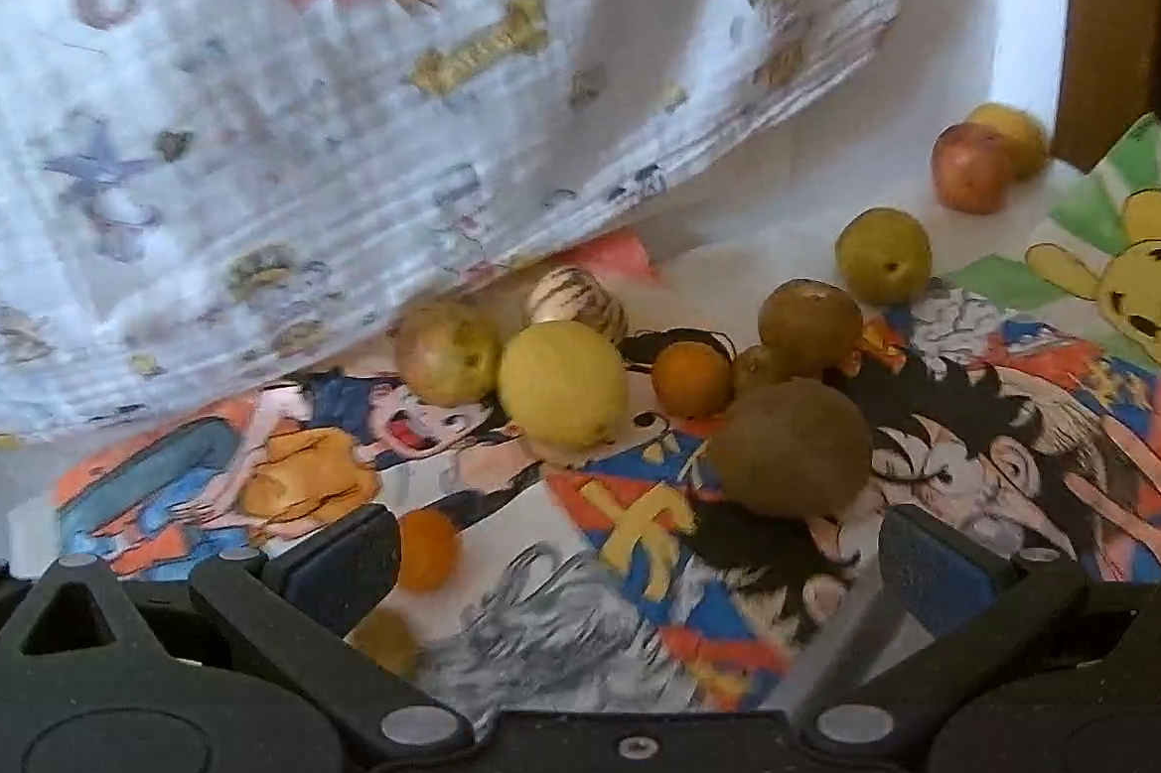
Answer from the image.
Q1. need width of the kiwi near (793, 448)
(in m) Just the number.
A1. 0.065

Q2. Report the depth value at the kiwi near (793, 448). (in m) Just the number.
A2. 0.275

